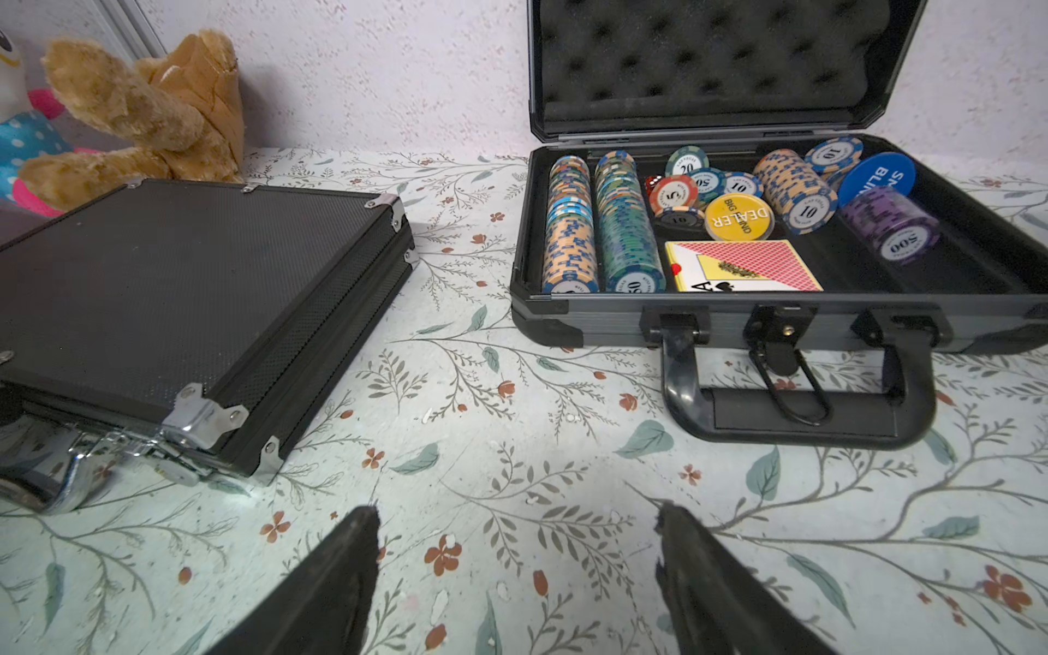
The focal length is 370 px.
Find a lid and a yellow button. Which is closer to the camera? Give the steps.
Lid: at (664, 66), depth ≈ 34.7 cm
Yellow button: at (740, 219), depth ≈ 29.8 cm
Comparison: 29.8 < 34.7
Answer: yellow button
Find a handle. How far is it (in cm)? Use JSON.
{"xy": [882, 421], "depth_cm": 18.9}
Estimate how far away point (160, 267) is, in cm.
26.2
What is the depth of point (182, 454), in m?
0.193
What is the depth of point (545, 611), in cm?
16.2
